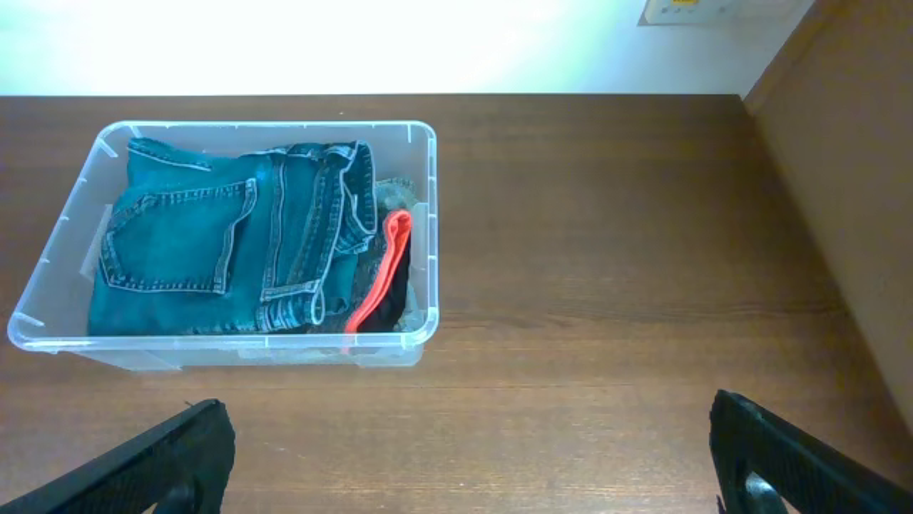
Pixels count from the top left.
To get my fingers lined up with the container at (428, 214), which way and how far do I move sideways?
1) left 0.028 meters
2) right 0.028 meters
1
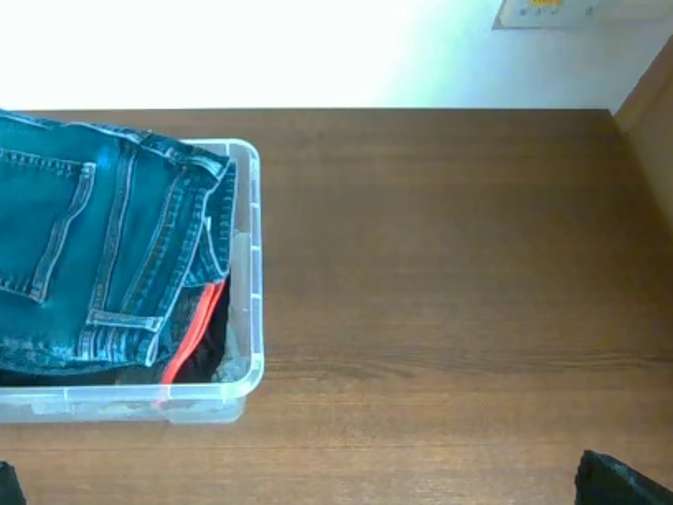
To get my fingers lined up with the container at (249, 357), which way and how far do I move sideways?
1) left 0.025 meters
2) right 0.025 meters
1
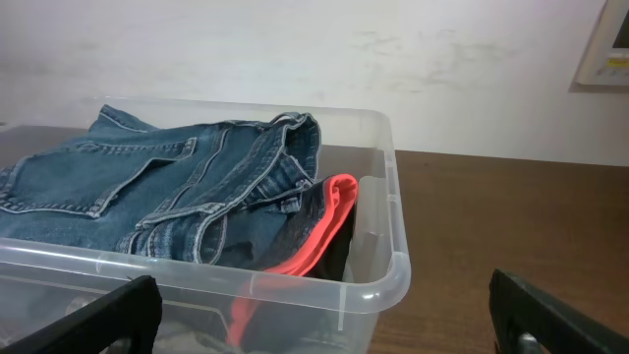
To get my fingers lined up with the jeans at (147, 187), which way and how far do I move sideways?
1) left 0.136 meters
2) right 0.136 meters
1
